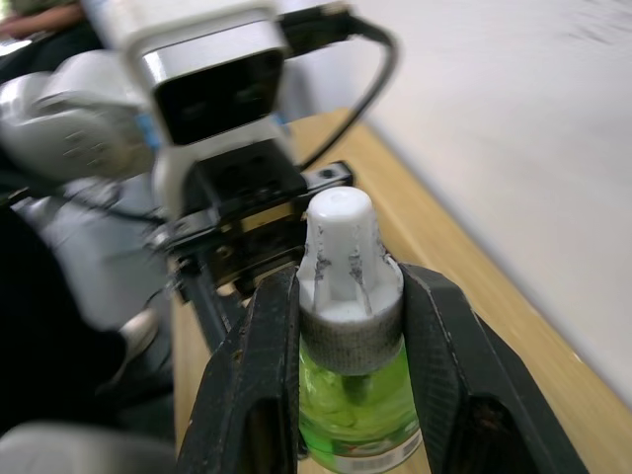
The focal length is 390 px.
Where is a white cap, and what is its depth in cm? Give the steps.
Pixel: (352, 281)
Opposite edges: (350, 188), (350, 374)
Size in the image = 374 - 188 = 186 px
Physical size ≈ 4.3 cm
Depth = focal length × physical size / size in the image = 390 × 4.3 / 186 = 9.0 cm
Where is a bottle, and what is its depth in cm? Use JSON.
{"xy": [358, 425], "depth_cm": 9.8}
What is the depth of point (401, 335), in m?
0.093
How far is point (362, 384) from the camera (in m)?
0.095
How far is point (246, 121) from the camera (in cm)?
12.7
